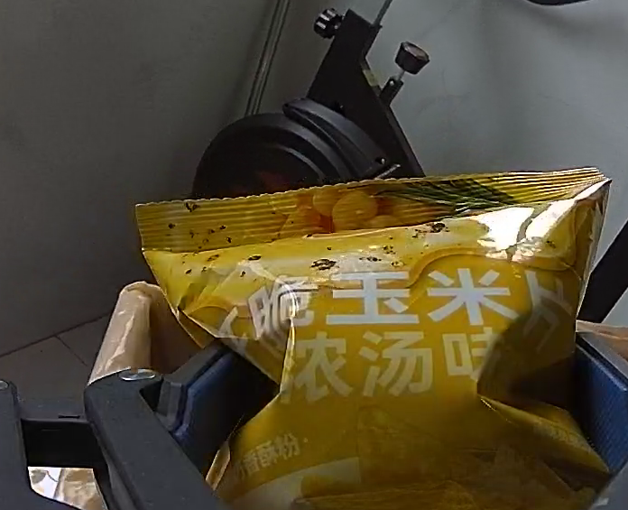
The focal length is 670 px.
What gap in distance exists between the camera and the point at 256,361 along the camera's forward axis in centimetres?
12.1

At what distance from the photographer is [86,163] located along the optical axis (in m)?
1.28

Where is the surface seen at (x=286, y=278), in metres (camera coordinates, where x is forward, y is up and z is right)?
(0.123, -0.004, -0.005)

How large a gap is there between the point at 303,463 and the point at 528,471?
0.125 ft

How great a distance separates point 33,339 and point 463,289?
1428 millimetres

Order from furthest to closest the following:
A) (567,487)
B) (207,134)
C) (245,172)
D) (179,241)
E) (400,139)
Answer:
(207,134), (245,172), (400,139), (179,241), (567,487)

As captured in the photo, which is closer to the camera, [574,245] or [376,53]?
[574,245]

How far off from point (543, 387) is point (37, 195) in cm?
124.7

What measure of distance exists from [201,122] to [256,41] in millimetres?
228

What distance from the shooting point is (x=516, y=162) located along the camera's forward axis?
4.247 ft

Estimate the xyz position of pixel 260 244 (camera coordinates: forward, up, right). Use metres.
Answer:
(0.140, 0.002, -0.011)

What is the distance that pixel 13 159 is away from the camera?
3.727 ft

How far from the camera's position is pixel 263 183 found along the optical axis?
51.44 inches

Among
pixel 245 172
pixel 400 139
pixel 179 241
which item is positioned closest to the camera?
pixel 179 241

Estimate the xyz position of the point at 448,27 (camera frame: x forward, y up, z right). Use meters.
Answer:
(1.316, 0.467, 0.273)

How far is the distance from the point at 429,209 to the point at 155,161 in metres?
1.36

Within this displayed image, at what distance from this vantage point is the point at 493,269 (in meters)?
0.12

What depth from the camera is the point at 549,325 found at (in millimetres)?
117

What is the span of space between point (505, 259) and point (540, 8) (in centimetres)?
122.8

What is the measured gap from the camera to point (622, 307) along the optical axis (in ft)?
4.04

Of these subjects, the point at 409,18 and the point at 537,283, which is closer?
the point at 537,283

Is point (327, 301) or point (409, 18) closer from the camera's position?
point (327, 301)

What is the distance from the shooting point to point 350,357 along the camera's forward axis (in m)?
0.11
